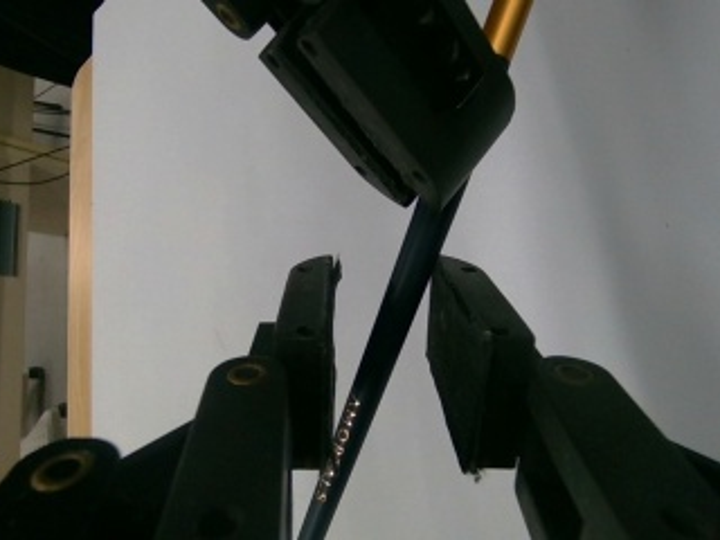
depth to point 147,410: 32.2 centimetres
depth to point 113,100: 40.4 centimetres
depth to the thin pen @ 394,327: 9.8 centimetres
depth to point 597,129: 17.1 centimetres
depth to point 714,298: 14.7 centimetres
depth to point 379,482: 20.9 centimetres
